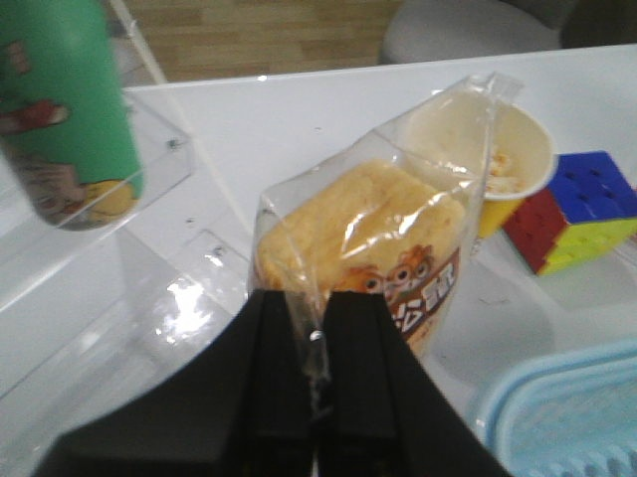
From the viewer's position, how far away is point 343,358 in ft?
0.290

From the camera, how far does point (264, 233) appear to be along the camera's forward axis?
0.138m

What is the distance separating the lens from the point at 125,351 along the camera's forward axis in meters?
0.448

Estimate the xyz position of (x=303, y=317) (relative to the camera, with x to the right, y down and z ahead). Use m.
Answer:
(-0.003, 0.021, 0.103)

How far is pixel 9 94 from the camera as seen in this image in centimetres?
21.1

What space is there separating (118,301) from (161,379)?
0.301ft

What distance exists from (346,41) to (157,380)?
1.877 metres

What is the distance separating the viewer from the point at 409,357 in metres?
0.091

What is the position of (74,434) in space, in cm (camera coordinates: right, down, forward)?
(-3.2, 2.8, 6.3)

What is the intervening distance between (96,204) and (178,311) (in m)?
0.223

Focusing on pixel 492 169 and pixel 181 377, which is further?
pixel 492 169

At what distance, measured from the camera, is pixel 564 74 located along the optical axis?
29.75 inches

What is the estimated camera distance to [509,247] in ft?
1.787

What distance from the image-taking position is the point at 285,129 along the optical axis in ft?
2.083

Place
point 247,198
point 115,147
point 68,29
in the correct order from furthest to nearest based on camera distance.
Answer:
point 247,198, point 115,147, point 68,29

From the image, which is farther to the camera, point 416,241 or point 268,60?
point 268,60

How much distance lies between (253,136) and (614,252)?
446mm

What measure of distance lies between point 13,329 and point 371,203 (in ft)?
1.441

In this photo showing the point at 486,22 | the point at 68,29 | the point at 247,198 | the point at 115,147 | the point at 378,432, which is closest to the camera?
the point at 378,432

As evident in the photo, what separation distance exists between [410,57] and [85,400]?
1070mm

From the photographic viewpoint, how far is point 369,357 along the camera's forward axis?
3.51 inches

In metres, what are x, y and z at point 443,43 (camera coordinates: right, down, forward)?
(0.320, -0.448, 1.269)
